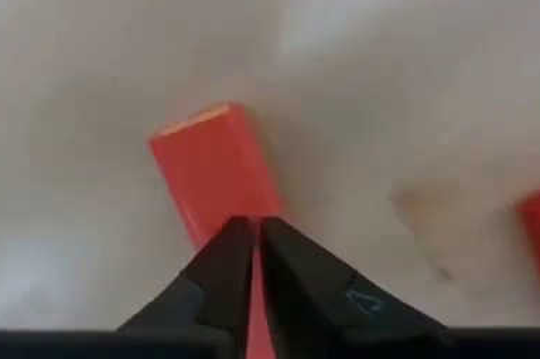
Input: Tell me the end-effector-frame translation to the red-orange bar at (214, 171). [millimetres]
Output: left by 10 mm; up by 12 mm; forward by 10 mm
